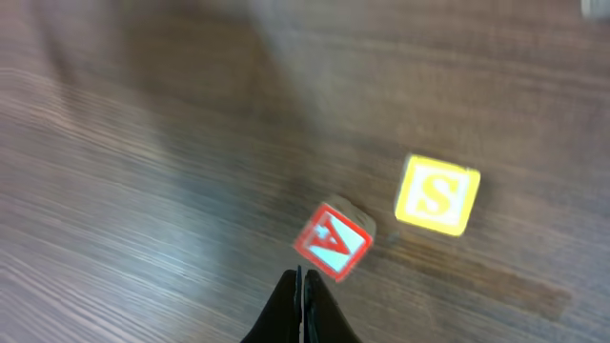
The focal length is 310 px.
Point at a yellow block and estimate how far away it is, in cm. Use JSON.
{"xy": [437, 191], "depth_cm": 13.4}
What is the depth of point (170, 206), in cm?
21.0
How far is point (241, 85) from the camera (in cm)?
18.6
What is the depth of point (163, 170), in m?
0.209
